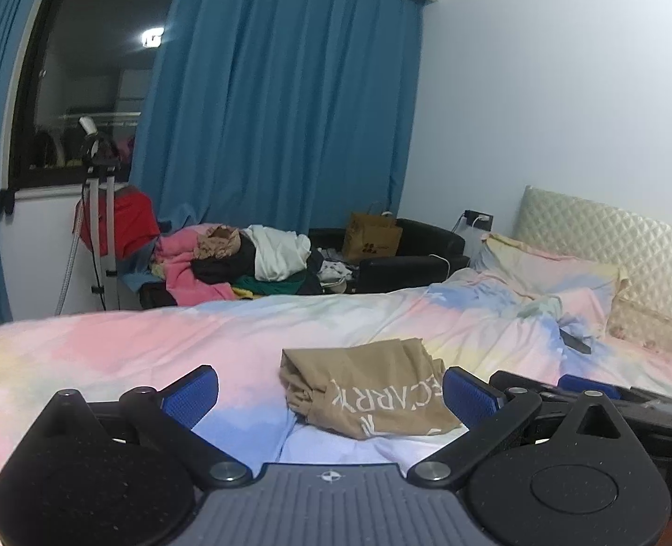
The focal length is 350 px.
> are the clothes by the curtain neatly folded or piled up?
they're piled up in a messy heap.
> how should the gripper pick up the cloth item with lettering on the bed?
pinch a raised fold and lift gently.
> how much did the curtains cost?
can't tell from a photo.
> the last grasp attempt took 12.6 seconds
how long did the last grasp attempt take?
12.6 seconds
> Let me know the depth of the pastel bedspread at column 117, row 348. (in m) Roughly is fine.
0.5
